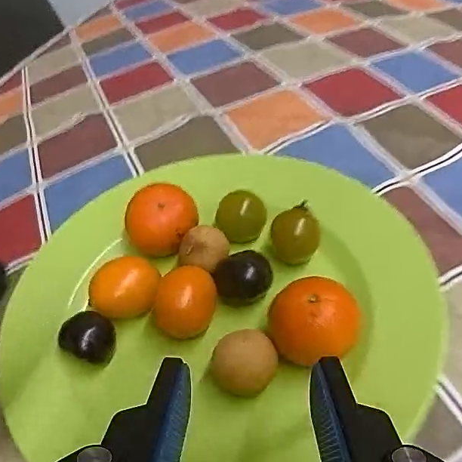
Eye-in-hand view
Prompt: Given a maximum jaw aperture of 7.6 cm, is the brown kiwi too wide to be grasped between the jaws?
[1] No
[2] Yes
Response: [1]

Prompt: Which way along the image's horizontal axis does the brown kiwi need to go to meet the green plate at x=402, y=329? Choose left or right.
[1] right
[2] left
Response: [1]

